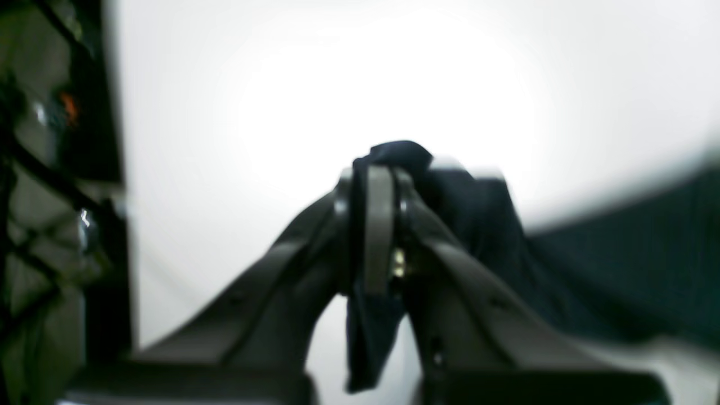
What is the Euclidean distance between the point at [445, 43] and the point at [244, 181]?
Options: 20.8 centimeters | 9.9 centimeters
20.8 centimeters
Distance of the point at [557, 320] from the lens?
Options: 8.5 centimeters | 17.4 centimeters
17.4 centimeters
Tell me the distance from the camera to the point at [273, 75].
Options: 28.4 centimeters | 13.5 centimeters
28.4 centimeters
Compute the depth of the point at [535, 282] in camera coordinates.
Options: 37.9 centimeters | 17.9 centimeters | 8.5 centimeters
17.9 centimeters
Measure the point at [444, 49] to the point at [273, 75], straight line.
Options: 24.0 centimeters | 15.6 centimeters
15.6 centimeters
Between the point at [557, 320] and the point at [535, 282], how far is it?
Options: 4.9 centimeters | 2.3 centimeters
2.3 centimeters
